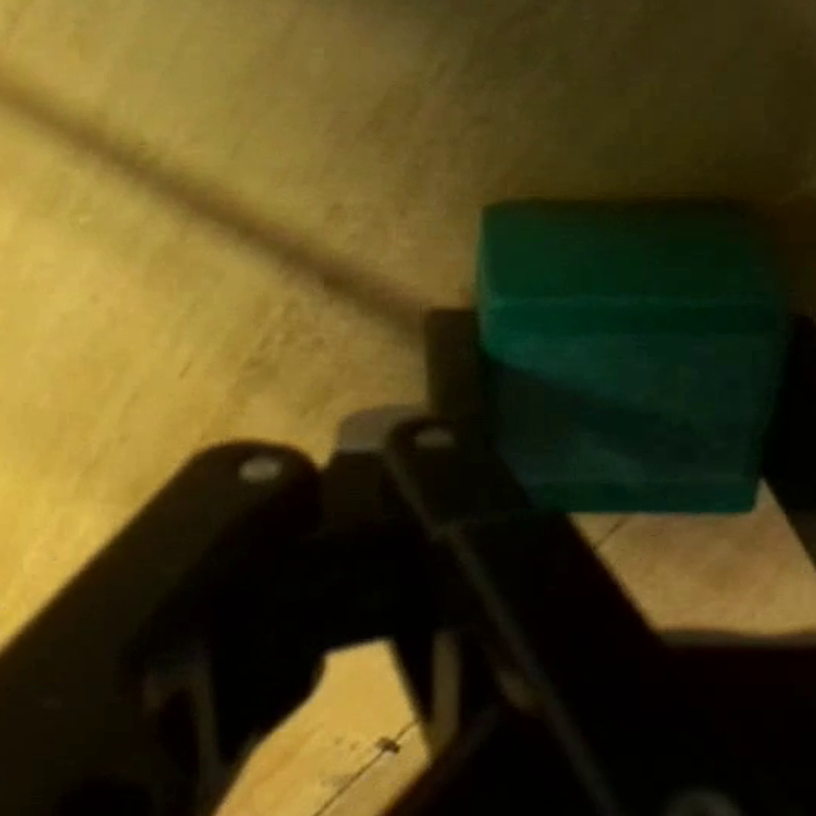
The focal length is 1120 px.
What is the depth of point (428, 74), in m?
0.158
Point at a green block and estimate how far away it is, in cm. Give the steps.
Pixel: (641, 388)
Edges: (634, 204), (634, 512)
Size in pixels = 512 - 204 = 308 px
Actual size ≈ 4.4 cm
Distance = focal length * actual size / size in pixels = 1120 * 4.4 / 308 = 16.0 cm
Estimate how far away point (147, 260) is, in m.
0.180
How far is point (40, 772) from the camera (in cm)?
7.9
